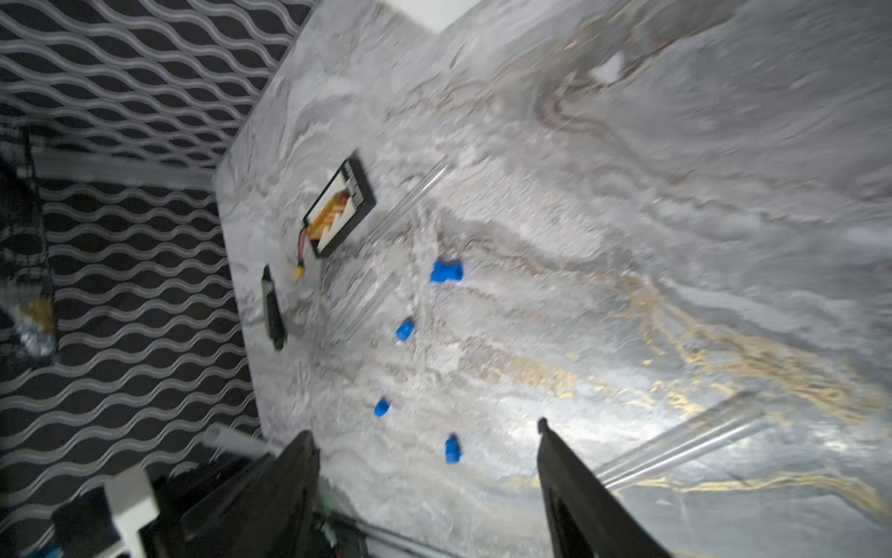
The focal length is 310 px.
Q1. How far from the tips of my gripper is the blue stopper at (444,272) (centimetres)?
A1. 24.7

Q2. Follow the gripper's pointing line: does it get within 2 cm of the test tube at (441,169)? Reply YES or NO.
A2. NO

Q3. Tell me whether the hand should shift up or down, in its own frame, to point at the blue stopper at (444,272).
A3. down

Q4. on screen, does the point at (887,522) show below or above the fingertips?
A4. below

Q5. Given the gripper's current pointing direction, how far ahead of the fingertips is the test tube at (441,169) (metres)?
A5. 0.286

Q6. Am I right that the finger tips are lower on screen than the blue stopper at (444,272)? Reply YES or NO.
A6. YES

